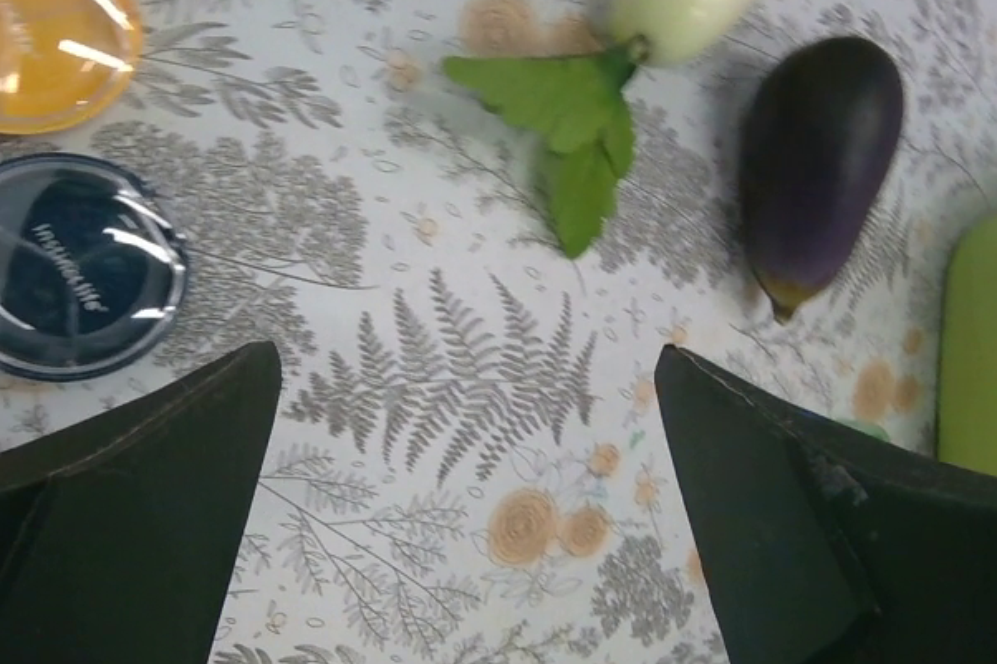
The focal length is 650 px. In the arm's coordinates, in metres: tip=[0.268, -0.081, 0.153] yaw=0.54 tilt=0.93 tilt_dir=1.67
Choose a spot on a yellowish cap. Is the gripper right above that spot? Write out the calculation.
Yellowish cap: at (50, 35)
Going straight down, the gripper lands at: (310, 307)
Error right in the image ≈ -0.088 m
Error up in the image ≈ 0.093 m
Image right, in the arm's axes = (cos(yaw), sin(yaw)) = (cos(0.54), sin(0.54)) = (0.858, 0.514)
Image up, in the arm's axes = (-sin(yaw), cos(yaw)) = (-0.514, 0.858)
Move = error right × image right + error up × image up = -0.088 × (0.858, 0.514) + 0.093 × (-0.514, 0.858) = (-0.123, 0.035) m
Target = tip + move = (0.268, -0.081) + (-0.123, 0.035) = (0.145, -0.046) m
Distance to move = √((-0.123)² + 0.035²) = 0.128 m
Lined up (within 0.02 m)? 0.128 ≥ 0.02, so no
